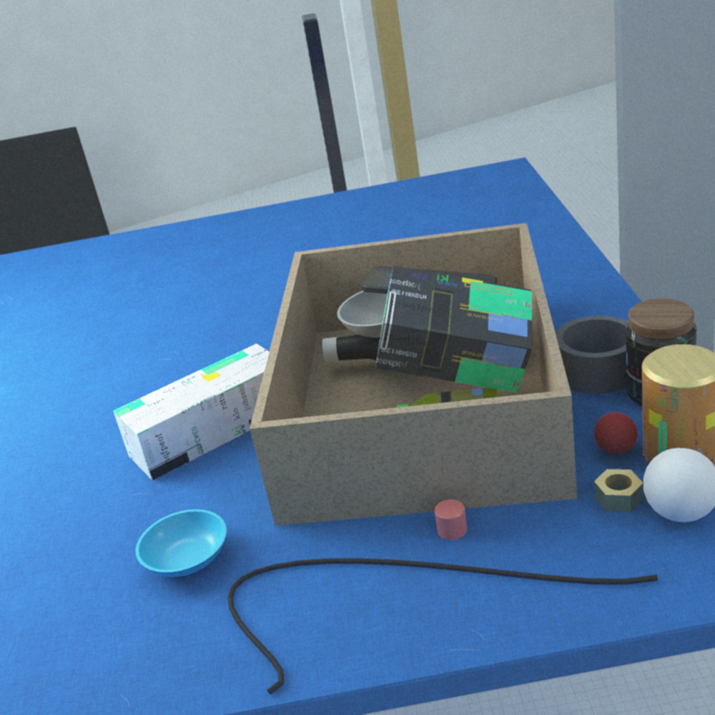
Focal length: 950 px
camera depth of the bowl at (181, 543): 95.3 cm.
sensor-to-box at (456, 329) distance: 98.0 cm.
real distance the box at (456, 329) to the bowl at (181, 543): 35.2 cm.
